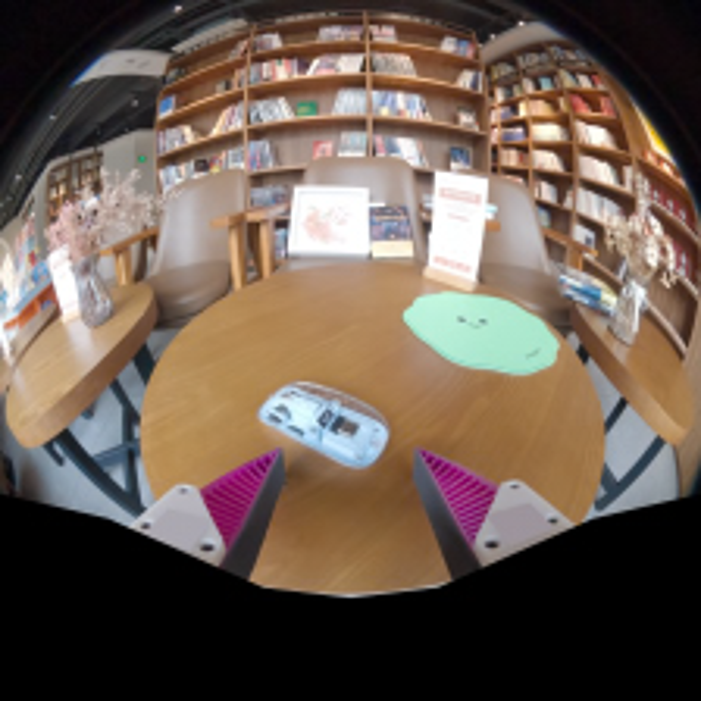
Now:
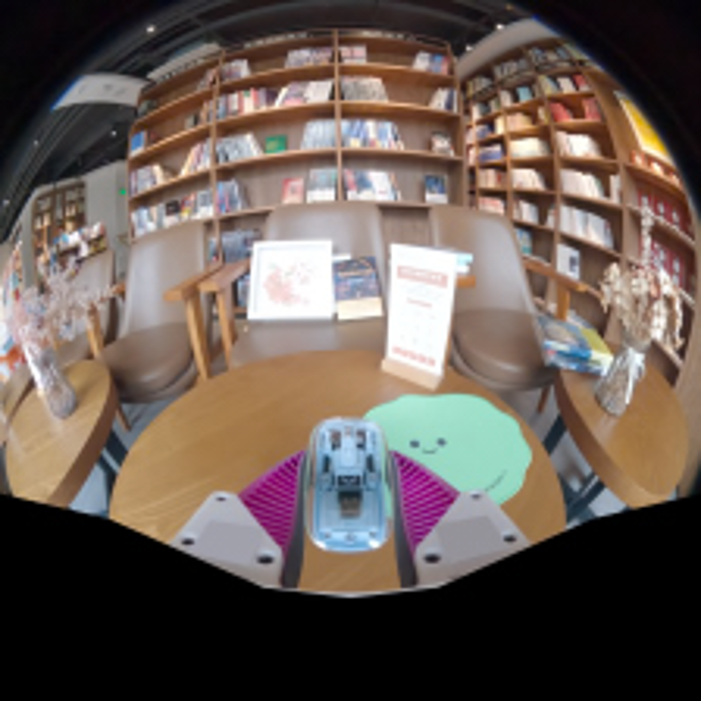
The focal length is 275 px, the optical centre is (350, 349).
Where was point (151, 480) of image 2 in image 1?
[205, 347]
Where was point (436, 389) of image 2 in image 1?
[472, 291]
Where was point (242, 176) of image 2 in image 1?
[273, 137]
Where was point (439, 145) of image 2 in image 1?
[465, 120]
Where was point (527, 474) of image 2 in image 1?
[558, 354]
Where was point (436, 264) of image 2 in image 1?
[472, 186]
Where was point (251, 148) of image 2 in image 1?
[283, 111]
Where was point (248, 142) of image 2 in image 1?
[280, 105]
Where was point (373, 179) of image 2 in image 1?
[402, 146]
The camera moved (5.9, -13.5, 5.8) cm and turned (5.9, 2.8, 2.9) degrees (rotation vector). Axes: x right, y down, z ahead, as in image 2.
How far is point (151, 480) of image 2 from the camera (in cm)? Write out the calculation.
In image 1: (205, 347)
Lens distortion: too large to triangulate
Depth ≈ 25.8 cm
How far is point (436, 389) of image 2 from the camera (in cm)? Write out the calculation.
In image 1: (472, 291)
Lens distortion: too large to triangulate
Depth ≈ 43.5 cm
